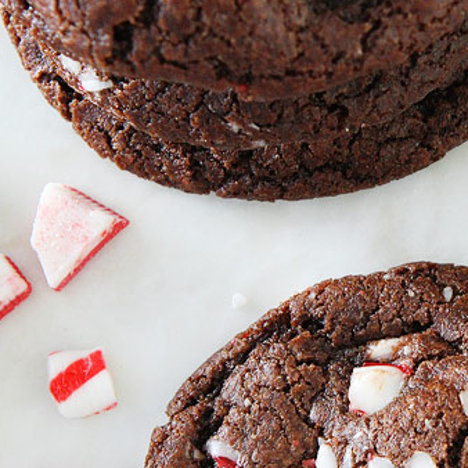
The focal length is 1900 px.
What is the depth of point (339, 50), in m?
0.204
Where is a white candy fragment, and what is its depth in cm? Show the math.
Location: (69, 231)
Edges: (49, 284), (86, 194)
Apparent span = √((86 − 49)² + (284 − 194)²) = 97 px
Real span ≈ 1.3 cm
Distance = focal length × real span ÷ apparent span = 1900 × 1.3 ÷ 97 = 25.5 cm
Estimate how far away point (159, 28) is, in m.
0.201
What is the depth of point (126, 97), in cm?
22.4
